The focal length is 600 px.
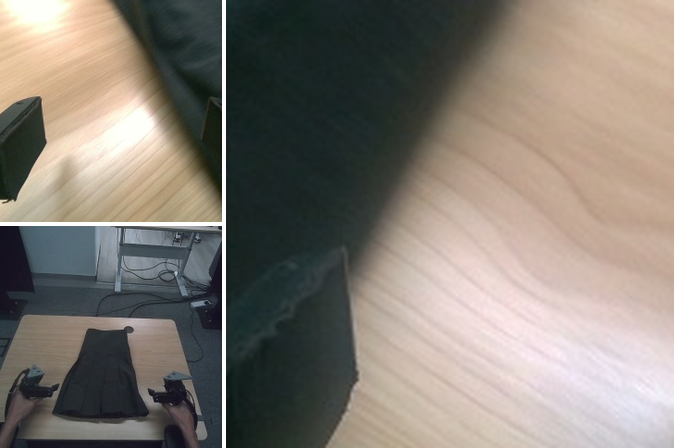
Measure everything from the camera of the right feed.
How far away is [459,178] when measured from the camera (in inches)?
7.36

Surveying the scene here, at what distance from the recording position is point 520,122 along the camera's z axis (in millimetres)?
194

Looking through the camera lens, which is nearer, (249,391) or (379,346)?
(249,391)

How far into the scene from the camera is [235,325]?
7.7cm

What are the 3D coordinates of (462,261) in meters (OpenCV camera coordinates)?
(0.004, 0.011, 0.172)

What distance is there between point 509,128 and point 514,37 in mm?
41

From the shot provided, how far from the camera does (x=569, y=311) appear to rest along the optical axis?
0.159 metres

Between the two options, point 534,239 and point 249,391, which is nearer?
point 249,391

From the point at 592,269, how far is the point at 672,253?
0.077 feet

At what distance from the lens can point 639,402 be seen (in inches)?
5.70

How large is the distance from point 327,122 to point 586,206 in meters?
0.083

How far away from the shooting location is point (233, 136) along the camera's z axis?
0.617ft

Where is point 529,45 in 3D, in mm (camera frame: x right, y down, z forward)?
(28, -62, 210)

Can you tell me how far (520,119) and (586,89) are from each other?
0.025m

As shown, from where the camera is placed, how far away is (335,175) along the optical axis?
0.618 ft

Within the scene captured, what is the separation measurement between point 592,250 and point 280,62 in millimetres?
109

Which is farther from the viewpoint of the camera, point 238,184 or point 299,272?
point 238,184

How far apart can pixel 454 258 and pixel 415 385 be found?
0.123 feet

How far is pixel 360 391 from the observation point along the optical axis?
0.158 meters

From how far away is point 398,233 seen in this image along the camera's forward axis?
0.180 metres

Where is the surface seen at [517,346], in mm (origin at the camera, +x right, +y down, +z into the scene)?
(18, 32, 157)
